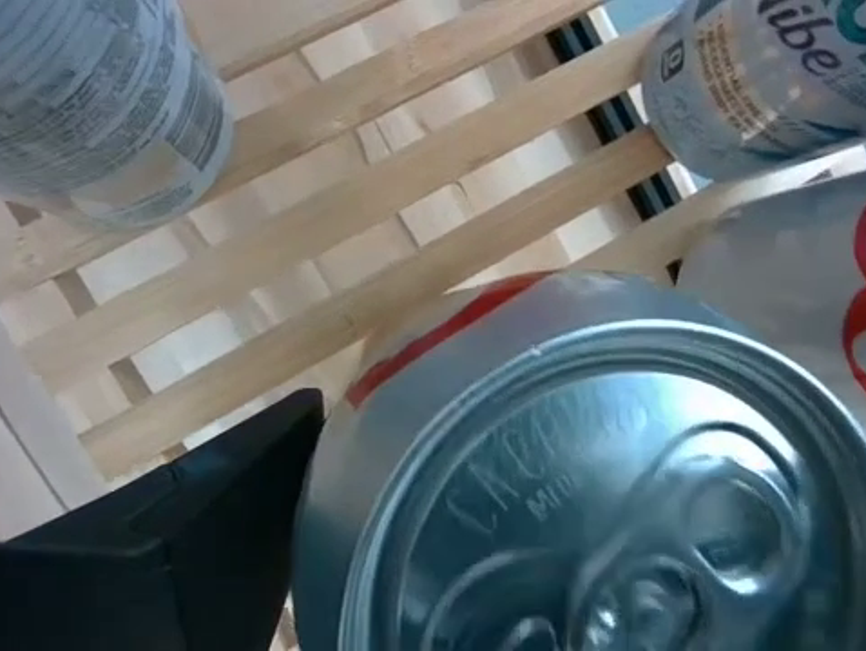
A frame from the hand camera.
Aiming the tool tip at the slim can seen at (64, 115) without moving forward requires 7.0 centimeters left and 5.4 centimeters up.
